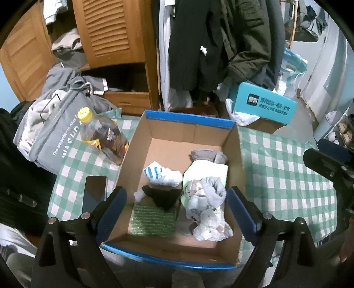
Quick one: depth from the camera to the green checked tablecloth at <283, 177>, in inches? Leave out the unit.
13.2
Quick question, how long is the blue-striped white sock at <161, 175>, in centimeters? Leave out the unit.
9.2
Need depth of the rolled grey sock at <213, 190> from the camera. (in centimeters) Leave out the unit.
24.7
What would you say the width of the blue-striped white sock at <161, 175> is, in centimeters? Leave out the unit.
4.4
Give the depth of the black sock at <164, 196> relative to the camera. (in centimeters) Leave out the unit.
28.0
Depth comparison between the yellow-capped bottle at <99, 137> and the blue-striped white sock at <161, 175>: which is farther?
blue-striped white sock
